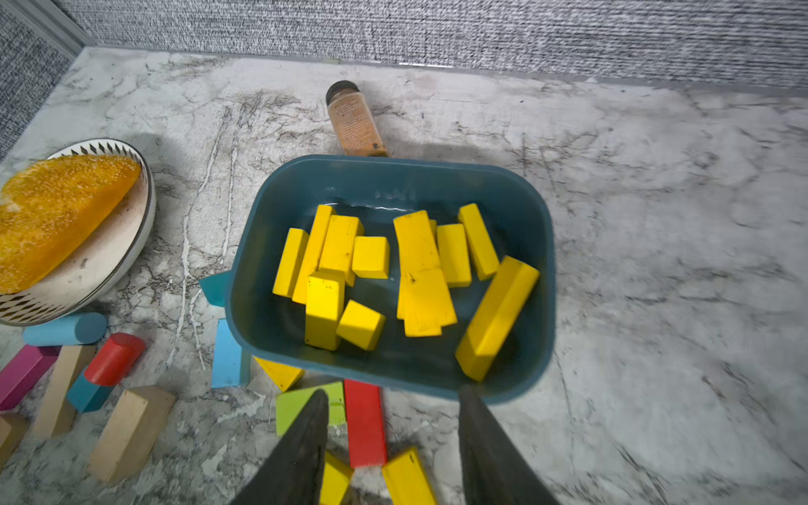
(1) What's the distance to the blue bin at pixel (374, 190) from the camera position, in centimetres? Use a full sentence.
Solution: The blue bin at pixel (374, 190) sits 28.0 centimetres from the camera.
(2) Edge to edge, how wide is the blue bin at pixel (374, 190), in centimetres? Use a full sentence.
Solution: Measured across, the blue bin at pixel (374, 190) comes to 16.5 centimetres.
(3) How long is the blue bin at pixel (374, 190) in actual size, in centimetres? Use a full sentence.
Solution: The actual length of the blue bin at pixel (374, 190) is close to 24.5 centimetres.
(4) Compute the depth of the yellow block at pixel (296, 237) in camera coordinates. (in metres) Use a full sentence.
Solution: The yellow block at pixel (296, 237) has a depth from the camera of 0.271 metres.
